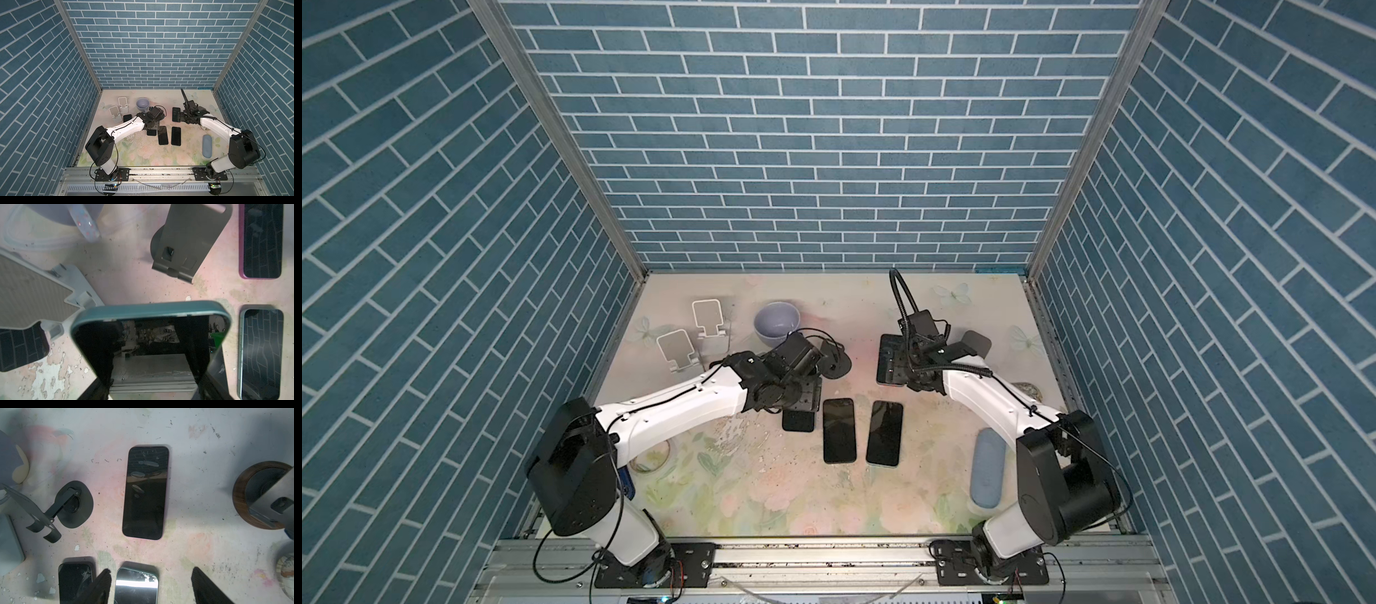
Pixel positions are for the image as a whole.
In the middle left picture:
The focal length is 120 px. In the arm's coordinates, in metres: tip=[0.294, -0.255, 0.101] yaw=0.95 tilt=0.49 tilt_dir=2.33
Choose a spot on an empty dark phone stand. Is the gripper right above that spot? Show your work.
Empty dark phone stand: at (187, 238)
Going straight down, the gripper lands at: (146, 340)
Error right in the picture ~ 0.041 m
Error up in the picture ~ 0.118 m
Picture right, in the arm's axes = (cos(yaw), sin(yaw)) = (cos(0.95), sin(0.95)) = (0.582, 0.813)
Picture up, in the arm's axes = (-sin(yaw), cos(yaw)) = (-0.813, 0.582)
Move = error right * picture right + error up * picture up = 0.041 * (0.582, 0.813) + 0.118 * (-0.813, 0.582) = (-0.072, 0.102) m
Goal = tip + move = (0.294, -0.255) + (-0.072, 0.102) = (0.222, -0.153) m
Length of the move = sqrt((-0.072)**2 + 0.102**2) = 0.125 m
Lined up (within 0.02 m)? 0.125 >= 0.02, so no
